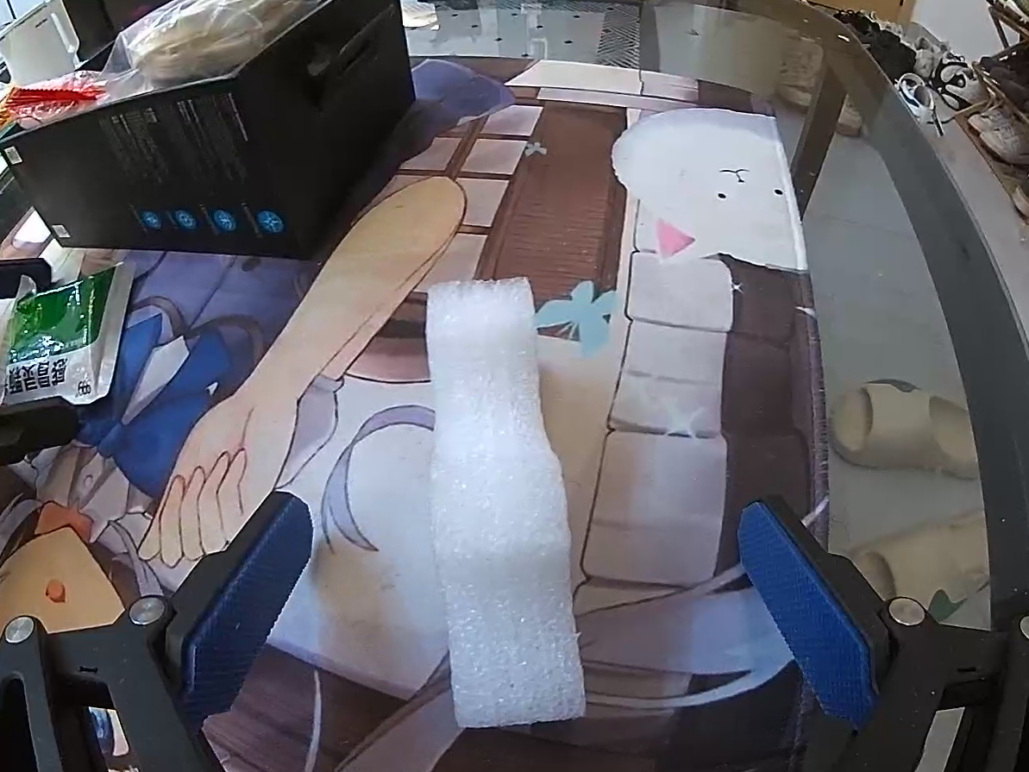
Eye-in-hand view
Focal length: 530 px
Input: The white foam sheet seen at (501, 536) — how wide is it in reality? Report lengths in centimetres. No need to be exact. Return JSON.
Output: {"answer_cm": 2}
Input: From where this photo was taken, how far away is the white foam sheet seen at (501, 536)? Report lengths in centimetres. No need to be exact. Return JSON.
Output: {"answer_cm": 9}
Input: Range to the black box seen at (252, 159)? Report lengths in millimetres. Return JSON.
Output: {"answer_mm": 138}
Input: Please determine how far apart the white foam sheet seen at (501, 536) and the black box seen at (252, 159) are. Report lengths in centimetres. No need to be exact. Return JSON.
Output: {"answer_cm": 13}
